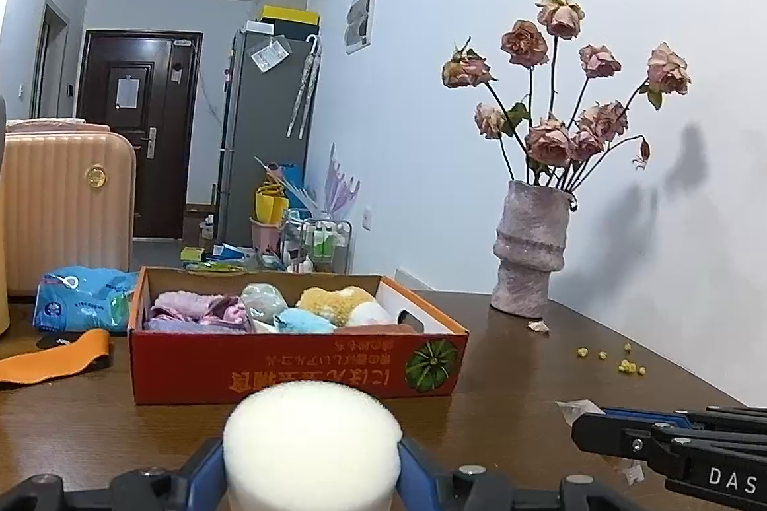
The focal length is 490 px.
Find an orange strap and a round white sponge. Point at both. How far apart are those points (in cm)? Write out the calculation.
Orange strap: at (6, 374), depth: about 41.4 cm
Round white sponge: at (310, 469), depth: about 12.0 cm
Difference across the image: about 30.1 cm
Depth difference = 41.4 - 12.0 = 29.4 cm
Distance = sqrt(difference across the image^2 + depth difference^2) = sqrt(30.1^2 + 29.4^2) = 42.1 cm
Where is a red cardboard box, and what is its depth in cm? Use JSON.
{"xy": [297, 367], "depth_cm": 43.5}
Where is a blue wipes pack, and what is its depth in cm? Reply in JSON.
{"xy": [82, 301], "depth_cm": 53.4}
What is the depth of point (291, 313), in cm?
55.0
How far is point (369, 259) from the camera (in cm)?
213.8
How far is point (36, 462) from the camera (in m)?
0.311
